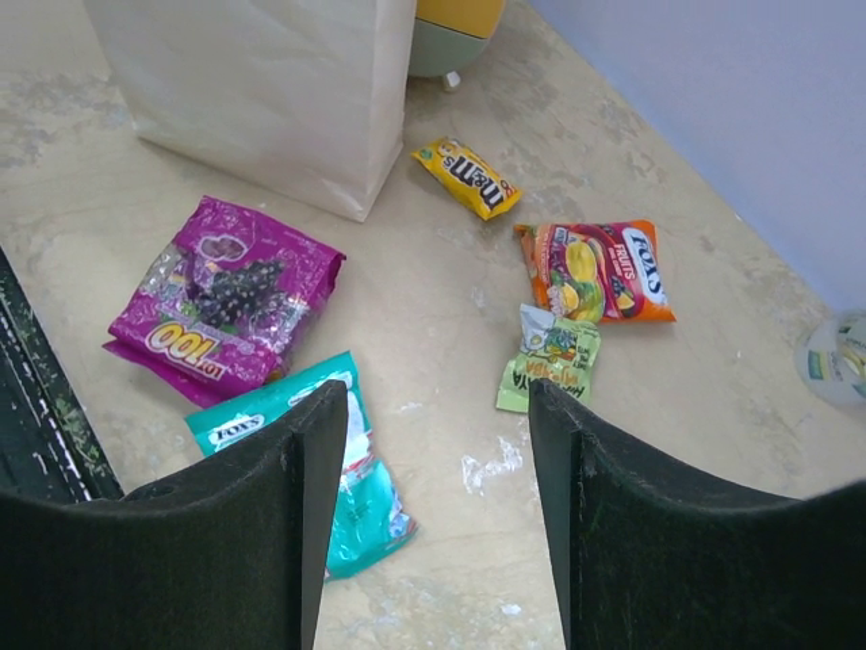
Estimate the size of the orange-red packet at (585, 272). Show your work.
Physical size ≈ 13.2 cm
Edges: (530, 275), (658, 270)
Size in the image = sqrt((658 - 530)^2 + (275 - 270)^2) = 128 px
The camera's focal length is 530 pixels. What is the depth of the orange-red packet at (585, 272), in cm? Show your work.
Depth = focal length * physical size / size in the image = 530 * 13.2 / 128 = 54.7 cm
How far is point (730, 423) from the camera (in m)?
0.526
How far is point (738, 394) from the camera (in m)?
0.540
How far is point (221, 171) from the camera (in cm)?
55.6
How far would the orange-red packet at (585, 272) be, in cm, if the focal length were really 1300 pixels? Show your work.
Depth = focal length * physical size / size in the image = 1300 * 13.2 / 128 = 134.1 cm
